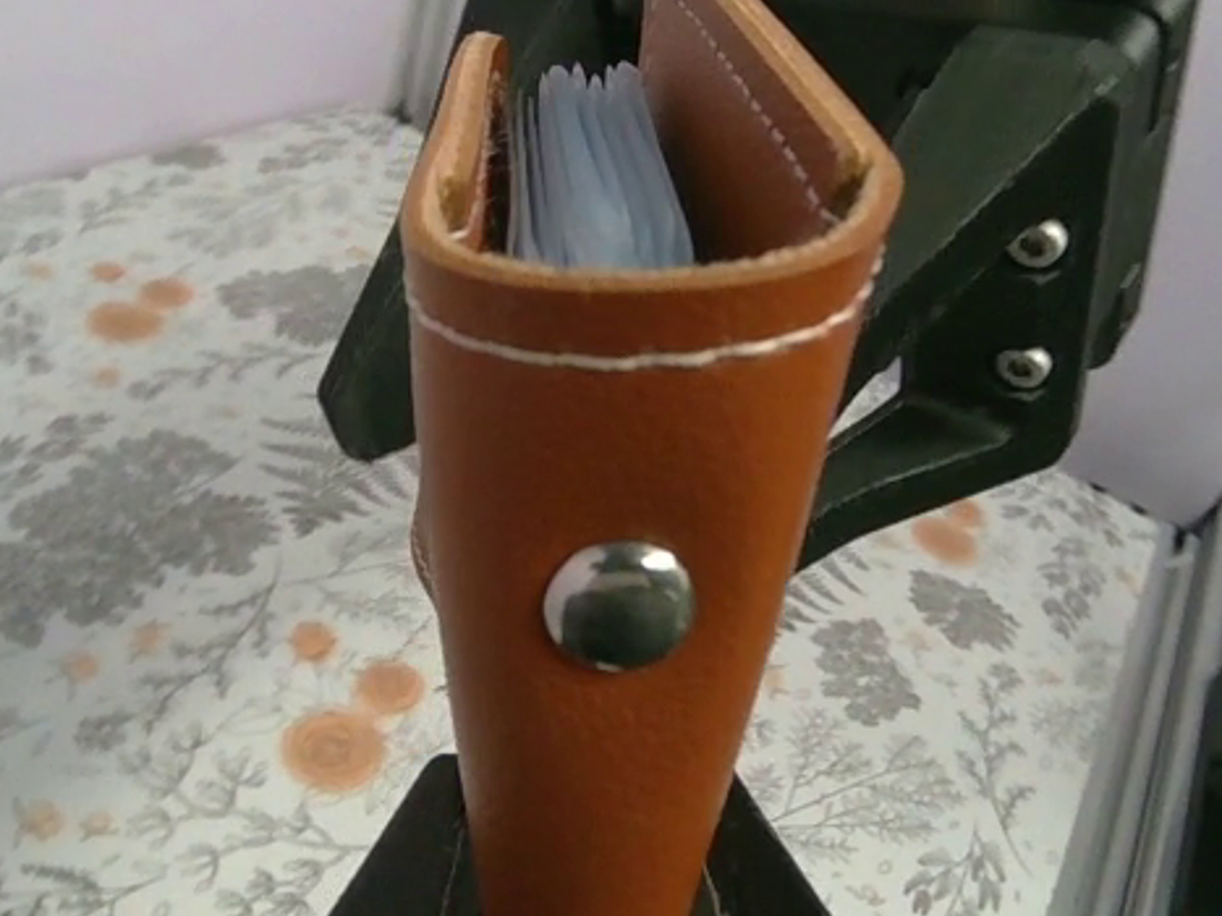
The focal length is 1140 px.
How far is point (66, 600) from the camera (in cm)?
46.8
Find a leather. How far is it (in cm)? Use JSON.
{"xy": [626, 388], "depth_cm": 4.7}
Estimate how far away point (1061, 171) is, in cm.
13.5
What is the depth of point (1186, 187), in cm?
72.6
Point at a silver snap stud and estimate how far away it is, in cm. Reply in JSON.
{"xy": [621, 590], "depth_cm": 5.1}
